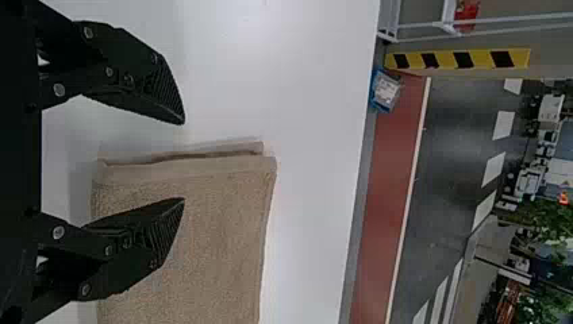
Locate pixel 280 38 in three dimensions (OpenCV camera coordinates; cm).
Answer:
(-0.7, -13.2, 31.4)

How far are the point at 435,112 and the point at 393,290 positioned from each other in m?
2.007

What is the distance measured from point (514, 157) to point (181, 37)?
10203 millimetres

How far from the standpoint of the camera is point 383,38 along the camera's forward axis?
1.954 m

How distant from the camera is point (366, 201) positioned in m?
2.331

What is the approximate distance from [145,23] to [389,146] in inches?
95.22

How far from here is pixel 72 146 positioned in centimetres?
21.2

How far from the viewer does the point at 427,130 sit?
3.011m

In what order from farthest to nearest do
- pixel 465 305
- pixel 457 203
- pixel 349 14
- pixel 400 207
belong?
pixel 465 305, pixel 457 203, pixel 400 207, pixel 349 14

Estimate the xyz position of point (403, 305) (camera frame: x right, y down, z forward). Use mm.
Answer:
(1462, 1818, 3636)

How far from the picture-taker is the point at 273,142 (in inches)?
13.36

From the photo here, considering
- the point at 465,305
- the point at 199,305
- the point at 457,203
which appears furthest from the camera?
the point at 465,305

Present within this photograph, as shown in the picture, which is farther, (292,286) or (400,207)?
(400,207)

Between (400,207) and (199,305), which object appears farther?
(400,207)

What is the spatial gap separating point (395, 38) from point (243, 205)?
195.6cm

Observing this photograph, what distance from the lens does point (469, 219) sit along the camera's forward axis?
542.2 centimetres

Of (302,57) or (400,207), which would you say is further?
(400,207)

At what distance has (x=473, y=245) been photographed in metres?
5.813

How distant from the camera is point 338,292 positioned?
50.5 centimetres

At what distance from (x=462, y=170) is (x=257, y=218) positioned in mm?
4842

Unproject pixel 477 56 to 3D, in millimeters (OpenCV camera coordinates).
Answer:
(1079, -593, 1637)

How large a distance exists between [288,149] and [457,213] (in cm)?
512.8

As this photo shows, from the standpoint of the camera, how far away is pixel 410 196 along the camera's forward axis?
2985 millimetres
